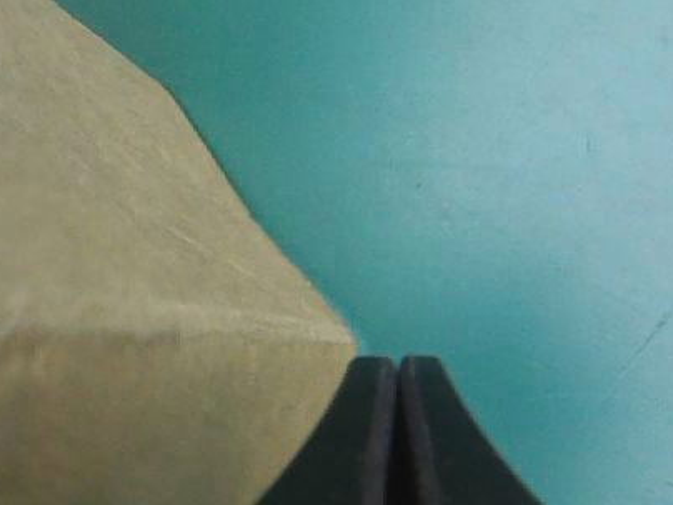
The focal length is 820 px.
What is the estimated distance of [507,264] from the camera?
0.242 m

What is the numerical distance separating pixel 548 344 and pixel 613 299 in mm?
23

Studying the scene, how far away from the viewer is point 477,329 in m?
0.243

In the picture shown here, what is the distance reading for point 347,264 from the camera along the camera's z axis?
0.252 metres

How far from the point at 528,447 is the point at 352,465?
0.536 feet

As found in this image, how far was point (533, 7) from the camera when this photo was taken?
9.47 inches

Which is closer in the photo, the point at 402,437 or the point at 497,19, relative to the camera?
the point at 402,437

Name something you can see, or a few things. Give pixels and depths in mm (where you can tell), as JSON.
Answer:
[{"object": "board", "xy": [40, 390]}, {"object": "teal-green cover", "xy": [605, 172], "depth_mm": 236}]

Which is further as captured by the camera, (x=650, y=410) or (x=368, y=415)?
(x=650, y=410)

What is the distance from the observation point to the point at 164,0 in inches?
10.45

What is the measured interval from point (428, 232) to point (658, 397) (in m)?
0.080

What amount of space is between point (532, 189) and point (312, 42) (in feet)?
0.269

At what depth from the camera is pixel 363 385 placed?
4.26 inches

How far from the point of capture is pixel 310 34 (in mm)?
255

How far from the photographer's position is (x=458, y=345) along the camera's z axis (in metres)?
0.244

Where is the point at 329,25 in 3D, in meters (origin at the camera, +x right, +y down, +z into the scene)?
(-0.002, -0.071, 0.254)

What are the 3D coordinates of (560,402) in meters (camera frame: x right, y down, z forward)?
(0.065, 0.043, 0.238)

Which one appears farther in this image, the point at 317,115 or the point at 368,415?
the point at 317,115
